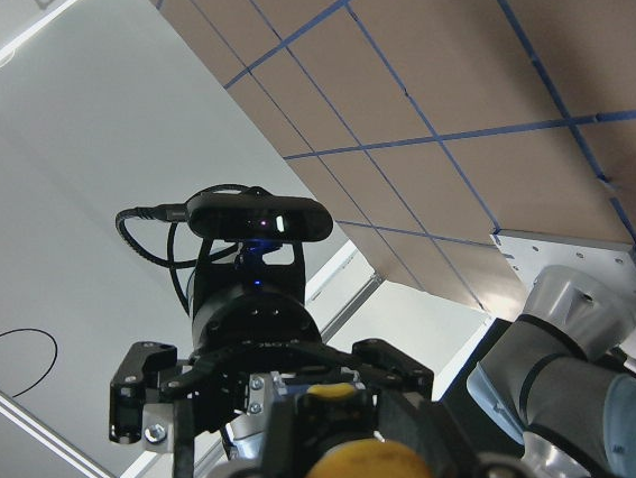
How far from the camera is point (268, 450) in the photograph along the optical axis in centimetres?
12.9

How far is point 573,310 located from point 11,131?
2.160 metres

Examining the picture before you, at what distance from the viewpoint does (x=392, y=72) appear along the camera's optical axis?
749 mm

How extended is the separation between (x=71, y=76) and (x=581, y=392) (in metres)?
2.205

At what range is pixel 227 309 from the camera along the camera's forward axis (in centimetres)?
28.0

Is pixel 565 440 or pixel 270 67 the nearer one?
pixel 565 440

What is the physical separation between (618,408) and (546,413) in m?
0.084

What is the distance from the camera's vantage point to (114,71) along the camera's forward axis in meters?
2.203

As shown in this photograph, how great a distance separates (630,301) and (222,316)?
65.1 cm

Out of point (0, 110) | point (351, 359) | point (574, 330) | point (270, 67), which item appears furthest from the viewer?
point (0, 110)

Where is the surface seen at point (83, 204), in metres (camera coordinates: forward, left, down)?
(2.211, 0.994, -0.145)

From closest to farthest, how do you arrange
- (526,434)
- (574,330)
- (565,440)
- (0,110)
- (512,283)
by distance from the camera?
1. (565,440)
2. (526,434)
3. (574,330)
4. (512,283)
5. (0,110)

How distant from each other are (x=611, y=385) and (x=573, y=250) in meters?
0.203

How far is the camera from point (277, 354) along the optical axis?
25.2 cm

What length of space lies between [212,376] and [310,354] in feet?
0.160

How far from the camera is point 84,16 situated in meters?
2.142

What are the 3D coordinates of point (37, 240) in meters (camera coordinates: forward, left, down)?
(2.161, 1.163, 0.007)

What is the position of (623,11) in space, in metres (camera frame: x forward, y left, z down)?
(0.431, -0.256, -0.191)

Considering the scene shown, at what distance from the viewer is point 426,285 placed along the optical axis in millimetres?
1364

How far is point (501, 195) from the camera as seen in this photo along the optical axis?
2.547ft

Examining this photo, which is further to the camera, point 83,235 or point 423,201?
point 83,235

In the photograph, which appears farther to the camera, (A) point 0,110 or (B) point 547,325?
(A) point 0,110

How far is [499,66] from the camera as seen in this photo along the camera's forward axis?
1.918ft
